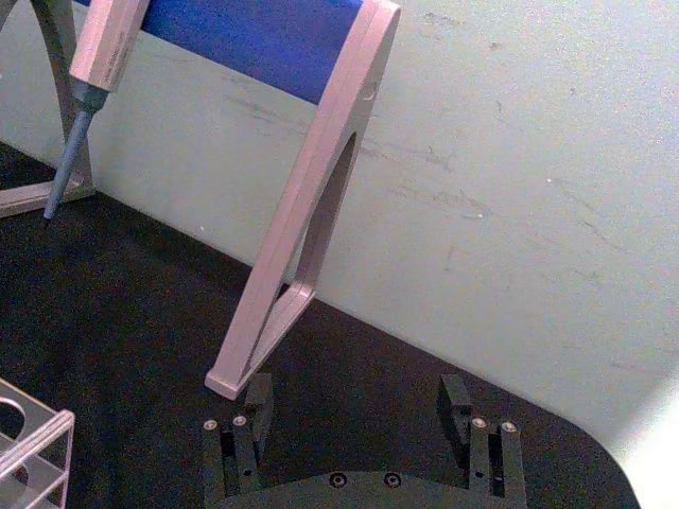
nearer of pixel (315, 302) and pixel (592, 130): pixel (592, 130)
nearer of pixel (614, 73) and pixel (389, 271): pixel (614, 73)
range to pixel (106, 123) (centimeters): 45.5
range to pixel (357, 207) (centimeters): 40.9
depth to pixel (56, 103) (centimeters): 46.6
straight-line distance pixel (56, 103) to pixel (614, 73) (centimeters): 55.1
